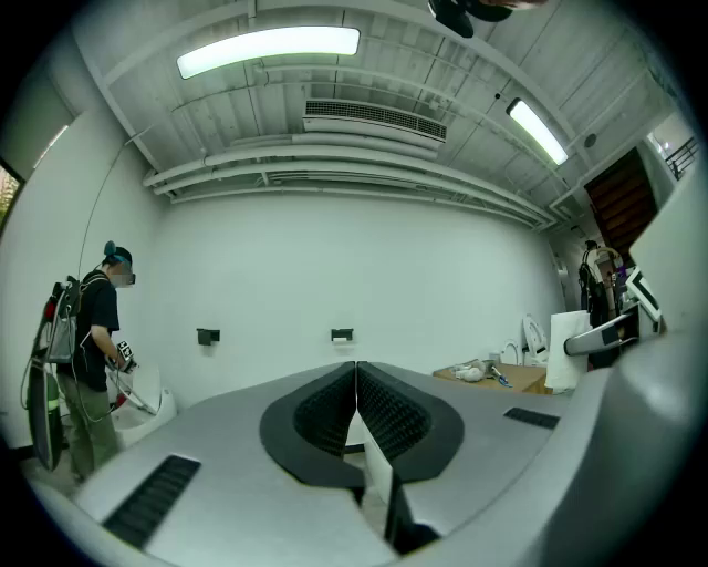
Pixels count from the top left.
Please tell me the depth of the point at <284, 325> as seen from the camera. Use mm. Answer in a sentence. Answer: Relative to the camera, the point at <284, 325> sits at a depth of 1357mm.
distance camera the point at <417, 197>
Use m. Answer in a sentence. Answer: The estimated depth of the point at <417, 197> from the camera is 1.81m.
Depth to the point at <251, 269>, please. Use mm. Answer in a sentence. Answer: The point at <251, 269> sits 1410mm from the camera.
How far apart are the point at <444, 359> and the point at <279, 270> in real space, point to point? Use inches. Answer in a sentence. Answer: Between the point at <444, 359> and the point at <279, 270>, the distance is 73in.
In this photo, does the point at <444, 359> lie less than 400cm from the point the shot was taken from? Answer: Yes
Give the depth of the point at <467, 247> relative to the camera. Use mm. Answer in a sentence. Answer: From the lens, the point at <467, 247> is about 1897mm away.
